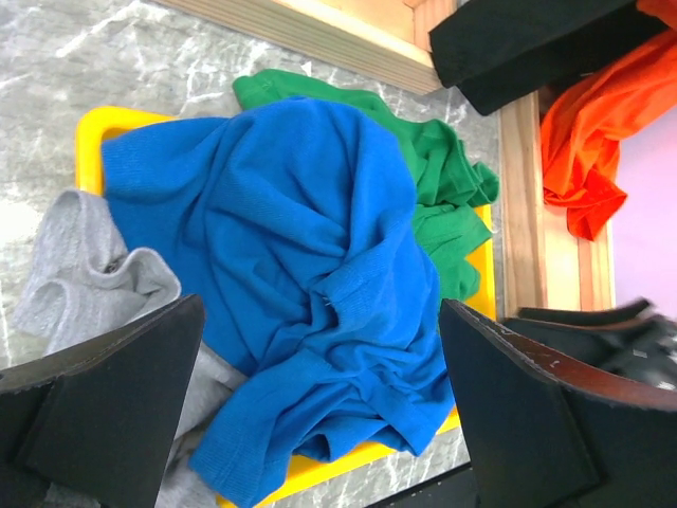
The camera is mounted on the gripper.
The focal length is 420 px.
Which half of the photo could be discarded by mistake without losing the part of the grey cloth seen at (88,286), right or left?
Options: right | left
right
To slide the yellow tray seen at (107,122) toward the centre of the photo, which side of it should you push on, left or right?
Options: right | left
left
